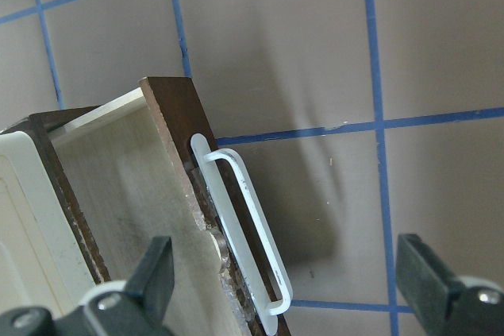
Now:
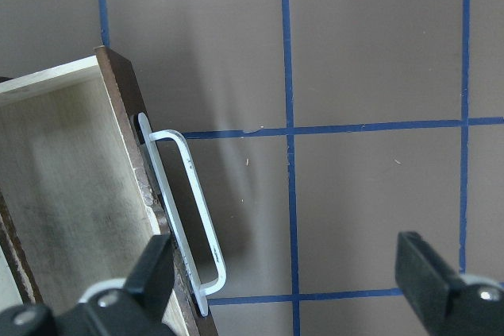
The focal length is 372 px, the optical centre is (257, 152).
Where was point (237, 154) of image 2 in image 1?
[320, 154]
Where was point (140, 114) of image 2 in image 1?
[195, 136]
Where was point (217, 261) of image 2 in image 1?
[280, 284]
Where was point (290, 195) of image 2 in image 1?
[383, 197]
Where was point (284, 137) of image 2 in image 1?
[373, 132]
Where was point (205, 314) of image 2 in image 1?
[272, 333]
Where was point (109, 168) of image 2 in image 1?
[180, 183]
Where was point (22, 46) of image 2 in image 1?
[117, 63]
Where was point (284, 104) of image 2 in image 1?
[370, 95]
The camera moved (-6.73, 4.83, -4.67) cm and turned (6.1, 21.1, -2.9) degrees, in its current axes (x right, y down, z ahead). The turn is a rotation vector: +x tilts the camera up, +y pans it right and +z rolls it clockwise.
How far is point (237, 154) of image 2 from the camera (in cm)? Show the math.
Same point in image 1: (320, 154)
Lens distortion: small
Without the rotation = (320, 154) rotated by (-6.1, -21.1, 2.9) degrees = (180, 194)
Parallax in x = 180 - 237 = -57 px
Pixels from centre = 180 - 257 = -77 px
Depth = (focal length × move right - pixels from centre × move ahead) / parallax = (372 × (-6.73) - (-77) × (-4.67)) / (-57) = (-2503.56 - 359.59) / (-57) = -2863.15 / (-57) = 50.2 cm
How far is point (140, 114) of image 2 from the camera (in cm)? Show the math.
Same point in image 1: (195, 136)
Lens distortion: small
Without the rotation = (195, 136) rotated by (-6.1, -21.1, 2.9) degrees = (37, 169)
Parallax in x = 37 - 140 = -103 px
Pixels from centre = 37 - 257 = -220 px
Depth = (focal length × move right - pixels from centre × move ahead) / parallax = (372 × (-6.73) - (-220) × (-4.67)) / (-103) = (-2503.56 - 1027.4) / (-103) = -3530.96 / (-103) = 34.3 cm
